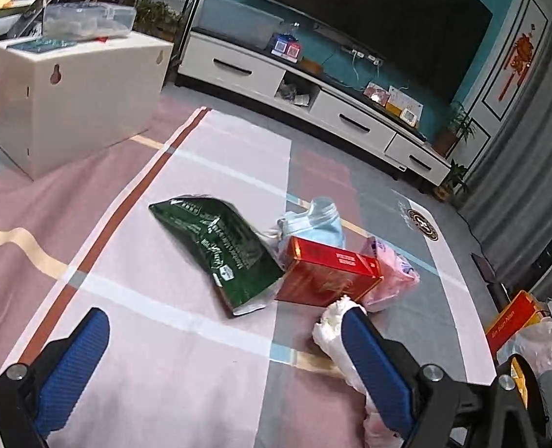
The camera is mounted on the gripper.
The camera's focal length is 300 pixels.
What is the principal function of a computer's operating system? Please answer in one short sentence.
It manages the computer's hardware and provides services to the programs that run on it.
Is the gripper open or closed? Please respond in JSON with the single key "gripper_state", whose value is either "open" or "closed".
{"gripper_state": "open"}
Give the 3D distance separating the red carton at [325, 273] and the white cabinet at [74, 110]. In millimeters, please. A rough figure will do.
258 mm
depth from camera for the green pouch at [221, 246]
In millimeters, please. A rough figure will do.
226 mm
Measure how much further back the blue wad at [316, 222] is relative to the red carton at [325, 273]. In millimeters, please. A rough figure will do.
59 mm
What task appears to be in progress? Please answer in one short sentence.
The task appears to be picking up discarded litter to tidy the room.
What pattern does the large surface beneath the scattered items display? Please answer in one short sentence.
It displays a pattern of stripes in several muted colours.
